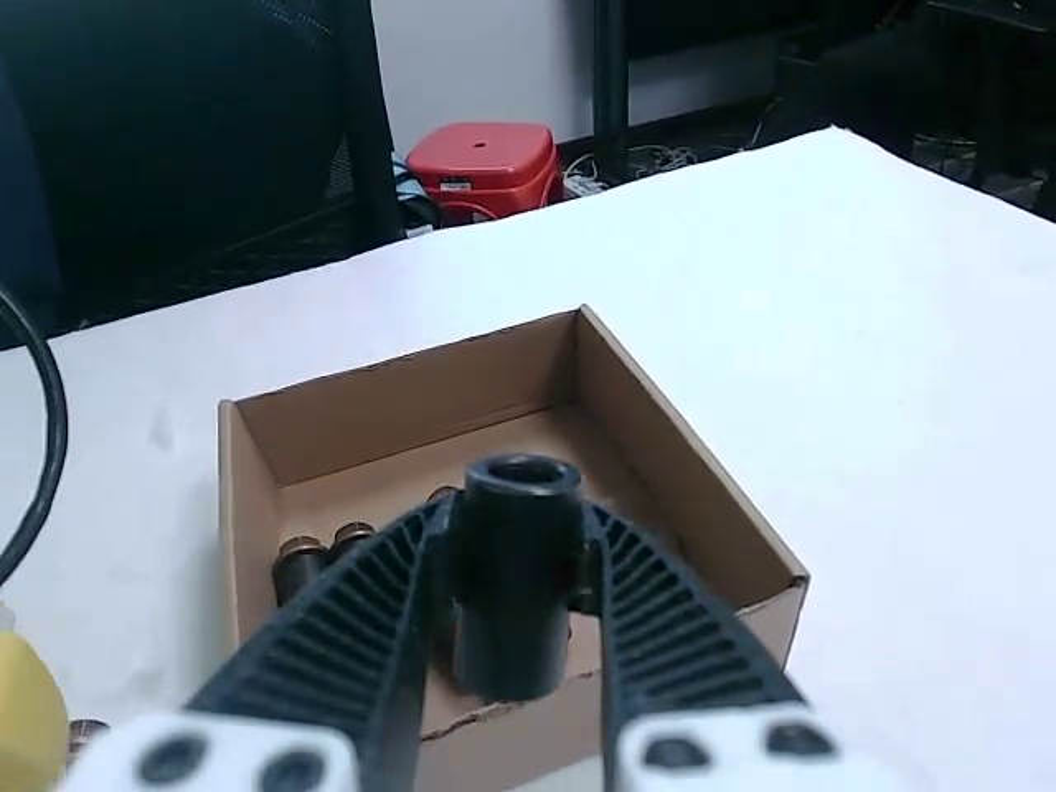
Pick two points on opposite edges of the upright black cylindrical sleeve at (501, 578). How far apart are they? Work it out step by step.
Real size ≈ 2.3 cm
Endpoints: (451, 578), (584, 578)
Size in pixels = 584 - 451 = 133 px
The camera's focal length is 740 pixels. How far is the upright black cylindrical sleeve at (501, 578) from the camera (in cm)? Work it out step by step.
Distance from the camera = focal length × real size / size in pixels = 740 × 2.3 / 133 = 12.8 cm
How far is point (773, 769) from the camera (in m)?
0.071
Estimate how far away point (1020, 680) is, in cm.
22.5
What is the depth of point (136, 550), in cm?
29.4
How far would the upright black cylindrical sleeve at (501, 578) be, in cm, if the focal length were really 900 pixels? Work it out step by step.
Distance from the camera = focal length × real size / size in pixels = 900 × 2.3 / 133 = 15.6 cm
